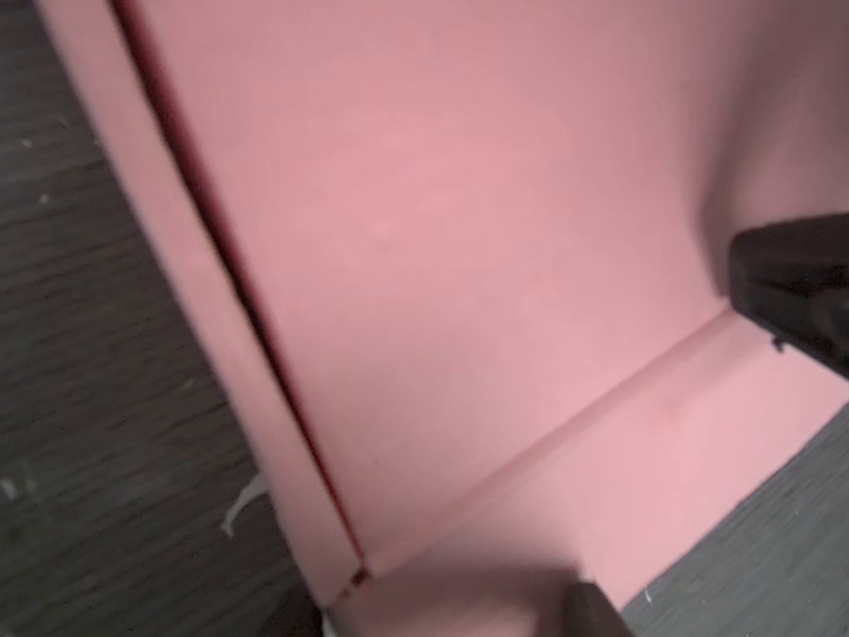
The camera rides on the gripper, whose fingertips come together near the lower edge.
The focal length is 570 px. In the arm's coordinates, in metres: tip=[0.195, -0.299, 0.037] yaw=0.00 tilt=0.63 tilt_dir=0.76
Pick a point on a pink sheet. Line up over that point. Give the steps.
Pink sheet: pixel (515, 44)
Going straight down, the gripper lands at: (432, 623)
Offset right in the image ~ 0.003 m
Offset up in the image ~ 0.082 m
Image right, in the arm's axes = (cos(yaw), sin(yaw)) = (cos(0.00), sin(0.00)) = (1.000, 0.000)
Image up, in the arm's axes = (-sin(yaw), cos(yaw)) = (0.000, 1.000)
Move = offset right * image right + offset up * image up = 0.003 * (1.000, 0.000) + 0.082 * (0.000, 1.000) = (0.003, 0.082) m
New position = tip + move = (0.195, -0.299) + (0.003, 0.082) = (0.198, -0.217) m
Distance to move = sqrt(0.003**2 + 0.082**2) = 0.082 m
Lined up to begin with (within 0.02 m)? 0.082 >= 0.02, so no
